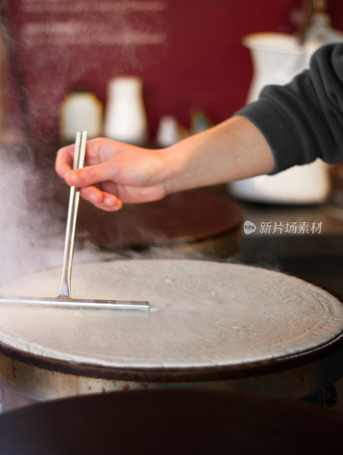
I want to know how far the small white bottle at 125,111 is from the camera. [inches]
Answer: 74.9 inches
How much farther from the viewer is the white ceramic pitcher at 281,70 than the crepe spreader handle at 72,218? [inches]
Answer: 21.5 inches
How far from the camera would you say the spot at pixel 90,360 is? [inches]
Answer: 30.1 inches
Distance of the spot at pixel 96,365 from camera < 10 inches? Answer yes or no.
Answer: No
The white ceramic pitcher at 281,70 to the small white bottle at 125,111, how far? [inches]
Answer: 20.7 inches
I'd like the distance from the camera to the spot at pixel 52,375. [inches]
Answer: 30.3 inches
